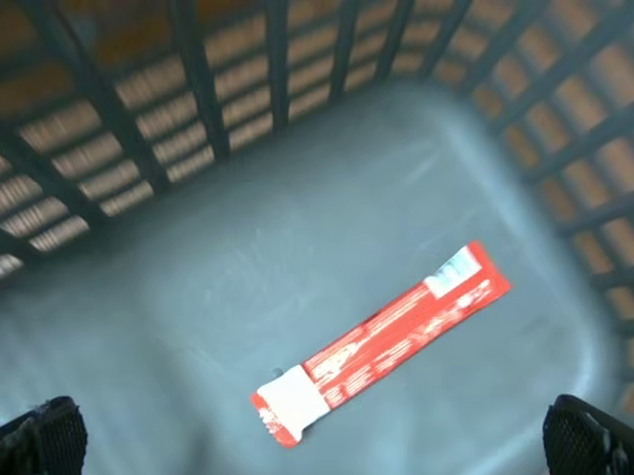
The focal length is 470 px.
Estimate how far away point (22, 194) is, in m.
0.186
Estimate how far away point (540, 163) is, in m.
0.245
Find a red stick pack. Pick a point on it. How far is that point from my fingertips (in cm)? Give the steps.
Where the fingertips would meet: pixel (311, 421), depth ~ 9.5 cm
Red stick pack: pixel (466, 285), depth ~ 26.4 cm
Ahead = object depth - fingertip depth = 26.4 - 9.5 = 16.9 cm
Right of the fingertips ~ 8.6 cm
Down from the fingertips ~ -1.8 cm
Total distance = sqrt(ahead**2 + right**2 + down**2) = sqrt(16.9**2 + 8.6**2 + (-1.8)**2) = 19.0 cm
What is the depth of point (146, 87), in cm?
17.1
